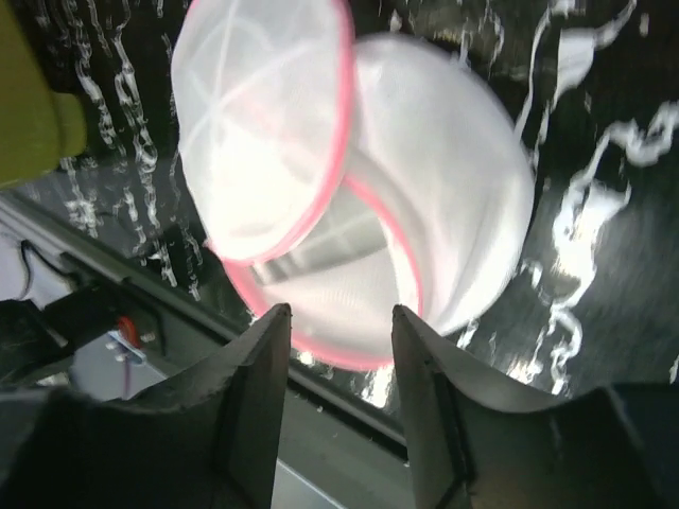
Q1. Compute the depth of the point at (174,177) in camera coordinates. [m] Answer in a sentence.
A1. The distance from the camera to the point at (174,177) is 0.340 m.

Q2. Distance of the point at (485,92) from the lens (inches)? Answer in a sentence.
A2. The point at (485,92) is at a depth of 6.7 in.

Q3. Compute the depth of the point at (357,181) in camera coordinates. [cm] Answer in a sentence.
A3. In this image, the depth of the point at (357,181) is roughly 19.2 cm.

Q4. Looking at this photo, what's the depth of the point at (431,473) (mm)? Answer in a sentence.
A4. In this image, the depth of the point at (431,473) is roughly 84 mm.

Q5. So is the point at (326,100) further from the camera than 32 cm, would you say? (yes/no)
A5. no

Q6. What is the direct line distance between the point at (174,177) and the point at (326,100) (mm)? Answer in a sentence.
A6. The Euclidean distance from the point at (174,177) to the point at (326,100) measures 209 mm.

